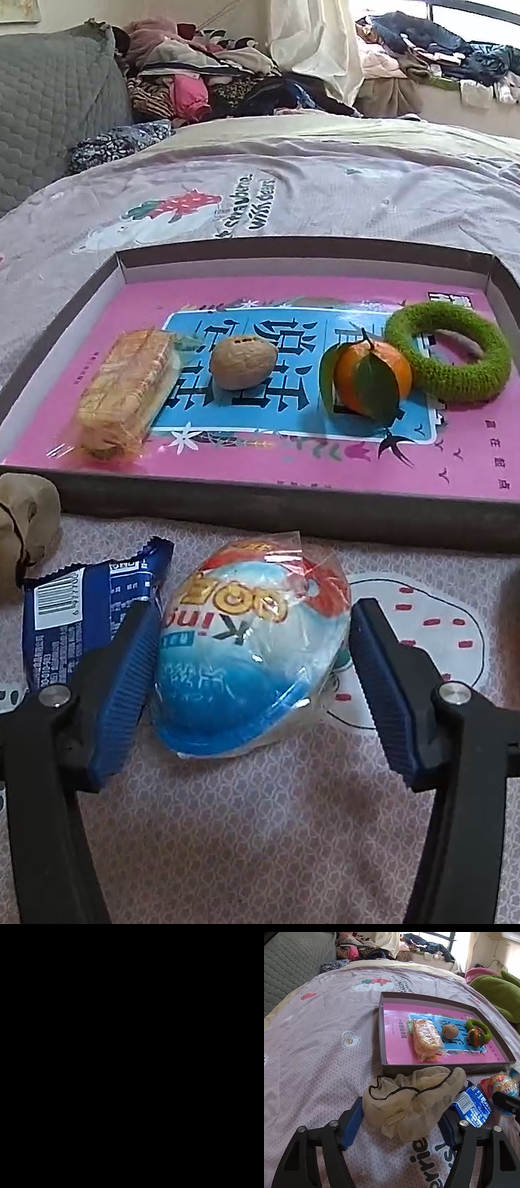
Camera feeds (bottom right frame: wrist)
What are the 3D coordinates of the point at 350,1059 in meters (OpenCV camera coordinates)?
(-0.059, -0.001, 0.166)

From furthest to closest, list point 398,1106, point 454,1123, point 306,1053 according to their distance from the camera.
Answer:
1. point 306,1053
2. point 398,1106
3. point 454,1123

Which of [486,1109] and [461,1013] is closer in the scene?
[486,1109]

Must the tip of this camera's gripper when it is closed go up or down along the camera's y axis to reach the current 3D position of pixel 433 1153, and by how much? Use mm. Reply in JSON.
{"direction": "down", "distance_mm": 59}

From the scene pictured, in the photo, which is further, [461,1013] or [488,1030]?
[461,1013]

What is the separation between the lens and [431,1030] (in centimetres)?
18.7

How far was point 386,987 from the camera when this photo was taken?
362mm

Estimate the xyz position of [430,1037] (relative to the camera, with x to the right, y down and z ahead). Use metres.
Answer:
(0.058, -0.035, 0.176)

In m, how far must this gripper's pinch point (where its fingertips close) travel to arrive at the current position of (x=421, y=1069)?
0.044

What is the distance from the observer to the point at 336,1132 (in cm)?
6.6

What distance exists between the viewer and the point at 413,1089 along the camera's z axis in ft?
0.315

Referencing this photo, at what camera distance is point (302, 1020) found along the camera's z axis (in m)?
0.225

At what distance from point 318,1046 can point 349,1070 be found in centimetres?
7.8

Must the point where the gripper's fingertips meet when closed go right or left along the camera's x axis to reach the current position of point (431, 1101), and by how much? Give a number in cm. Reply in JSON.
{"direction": "right", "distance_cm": 1.9}

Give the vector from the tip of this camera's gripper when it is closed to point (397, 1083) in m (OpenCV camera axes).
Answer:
(-0.003, -0.016, 0.006)

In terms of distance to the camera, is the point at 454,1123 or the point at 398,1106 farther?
the point at 398,1106

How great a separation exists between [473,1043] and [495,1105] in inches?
5.68

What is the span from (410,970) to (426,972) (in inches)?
3.89

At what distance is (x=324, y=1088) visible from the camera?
0.134m

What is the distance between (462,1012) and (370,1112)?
0.371 metres

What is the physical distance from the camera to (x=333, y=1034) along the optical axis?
19.6cm

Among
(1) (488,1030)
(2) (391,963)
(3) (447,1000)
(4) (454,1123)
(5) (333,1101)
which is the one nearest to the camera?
(4) (454,1123)

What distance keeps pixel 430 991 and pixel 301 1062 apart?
447mm

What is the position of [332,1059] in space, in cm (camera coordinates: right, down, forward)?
(-8.7, -0.2, 16.2)

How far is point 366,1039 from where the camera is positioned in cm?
19.7

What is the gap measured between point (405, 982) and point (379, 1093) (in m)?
0.465

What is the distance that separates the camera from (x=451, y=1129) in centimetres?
6.5
